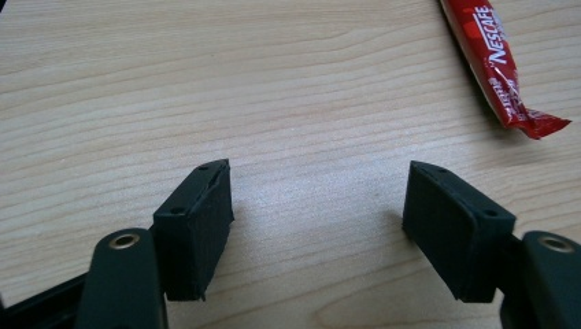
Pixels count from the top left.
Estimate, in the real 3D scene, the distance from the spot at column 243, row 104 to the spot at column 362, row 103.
5.4 cm

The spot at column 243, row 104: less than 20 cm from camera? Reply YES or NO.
YES

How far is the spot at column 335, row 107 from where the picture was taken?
13.4 cm

